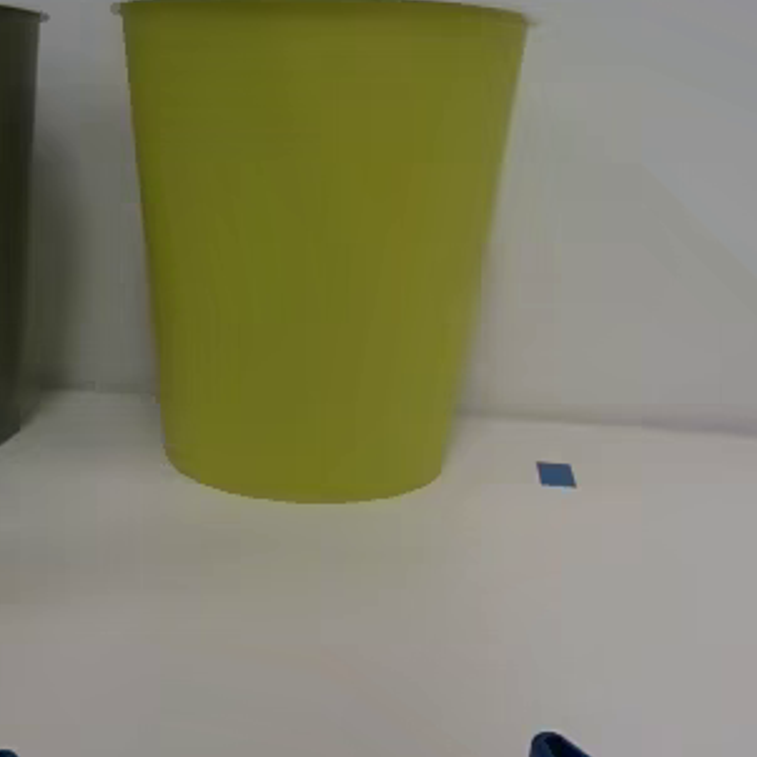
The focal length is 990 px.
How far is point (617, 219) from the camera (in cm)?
59.1
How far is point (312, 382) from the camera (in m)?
0.468
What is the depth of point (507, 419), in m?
0.639
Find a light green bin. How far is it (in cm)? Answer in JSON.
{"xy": [317, 224], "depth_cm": 43.4}
